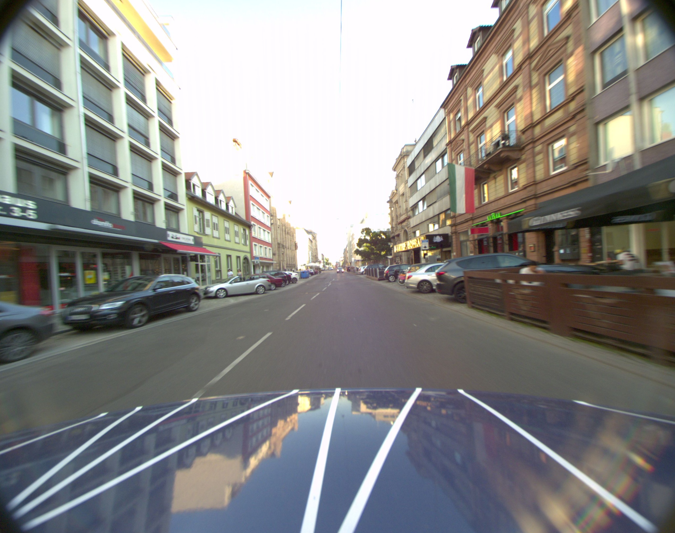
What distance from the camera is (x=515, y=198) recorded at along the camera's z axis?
582 inches

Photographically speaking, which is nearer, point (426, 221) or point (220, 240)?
point (220, 240)

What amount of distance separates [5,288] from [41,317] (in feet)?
23.6

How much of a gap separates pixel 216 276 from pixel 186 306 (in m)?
14.7

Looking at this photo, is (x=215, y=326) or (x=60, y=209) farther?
(x=60, y=209)

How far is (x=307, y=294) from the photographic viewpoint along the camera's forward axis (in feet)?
50.4

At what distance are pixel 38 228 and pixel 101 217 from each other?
8.26 feet

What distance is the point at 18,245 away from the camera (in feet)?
29.4

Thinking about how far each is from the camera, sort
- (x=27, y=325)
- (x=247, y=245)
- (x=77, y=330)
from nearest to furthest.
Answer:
(x=27, y=325) < (x=77, y=330) < (x=247, y=245)

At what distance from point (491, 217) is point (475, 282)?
12.8 meters

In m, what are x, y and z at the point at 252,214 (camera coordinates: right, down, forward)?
(-12.25, -7.44, 34.54)

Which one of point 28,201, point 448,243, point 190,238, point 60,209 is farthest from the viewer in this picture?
point 448,243

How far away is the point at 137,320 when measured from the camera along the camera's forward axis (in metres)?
7.48

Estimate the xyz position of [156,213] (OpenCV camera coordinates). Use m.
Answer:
(-12.45, -3.60, 16.47)

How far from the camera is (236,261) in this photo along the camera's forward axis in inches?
1117

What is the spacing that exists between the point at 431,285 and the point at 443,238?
13.1 metres

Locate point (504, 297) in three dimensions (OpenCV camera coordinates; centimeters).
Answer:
(399, 74, 566)

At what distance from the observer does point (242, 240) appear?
30649 mm

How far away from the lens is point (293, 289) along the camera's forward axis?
20292mm

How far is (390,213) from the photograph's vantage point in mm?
61331

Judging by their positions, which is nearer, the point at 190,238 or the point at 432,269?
the point at 432,269

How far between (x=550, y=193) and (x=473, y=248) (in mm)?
7488

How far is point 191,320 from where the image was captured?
29.9ft
